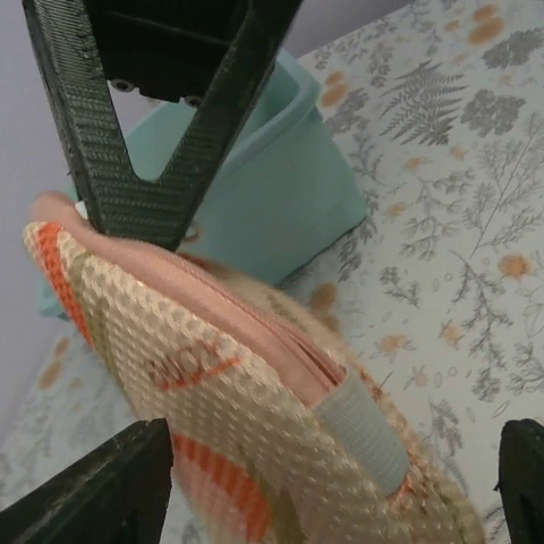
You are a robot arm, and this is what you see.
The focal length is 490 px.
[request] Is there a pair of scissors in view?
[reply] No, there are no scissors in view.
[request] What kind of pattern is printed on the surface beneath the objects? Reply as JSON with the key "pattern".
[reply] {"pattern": "botanical, with flowers, leaves and sprigs"}
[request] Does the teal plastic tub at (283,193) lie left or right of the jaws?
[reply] Left.
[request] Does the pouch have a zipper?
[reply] Yes, it does.
